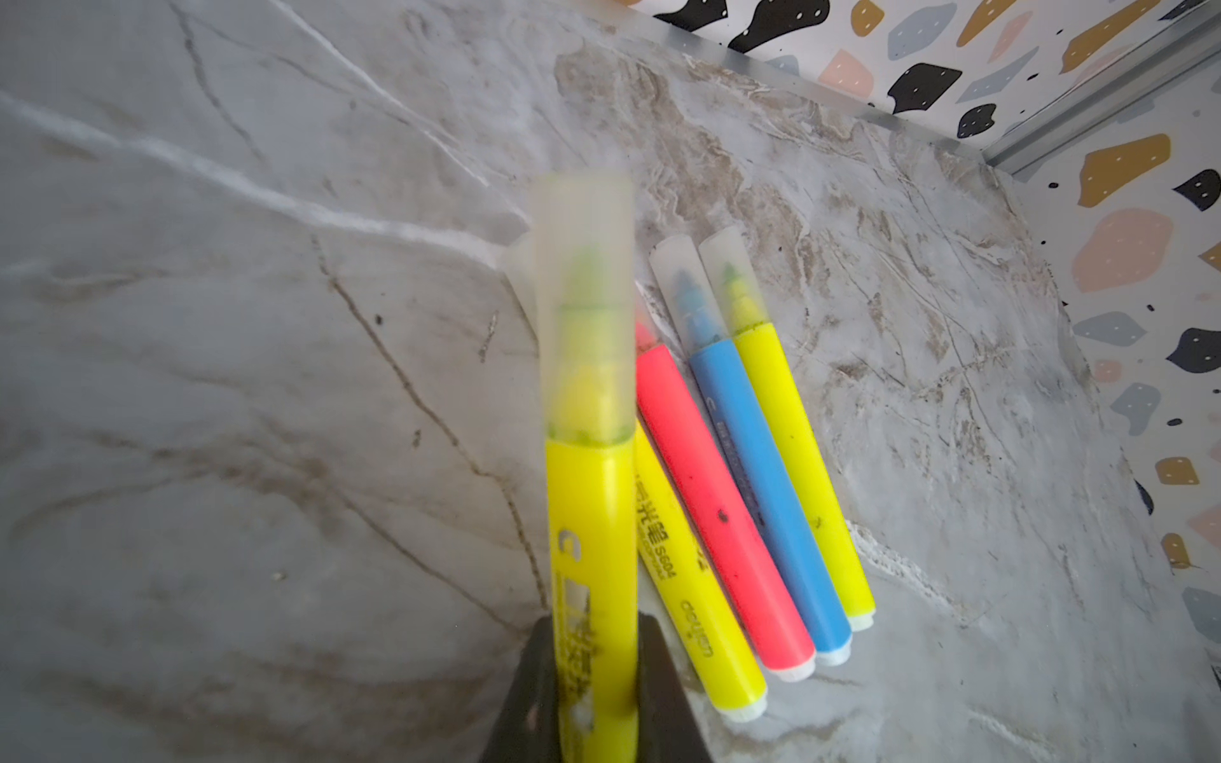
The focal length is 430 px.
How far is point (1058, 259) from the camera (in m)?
0.392
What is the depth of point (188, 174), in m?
0.095
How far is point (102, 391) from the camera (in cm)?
8.0
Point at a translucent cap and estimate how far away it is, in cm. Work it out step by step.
Position in the image: (722, 250)
Edges: (717, 232), (748, 329)
Size in pixels = √((748 - 717)² + (329 - 232)²) = 102 px
Physical size ≈ 3.5 cm
Distance from the camera = focal length · physical size / size in pixels = 430 · 3.5 / 102 = 14.8 cm
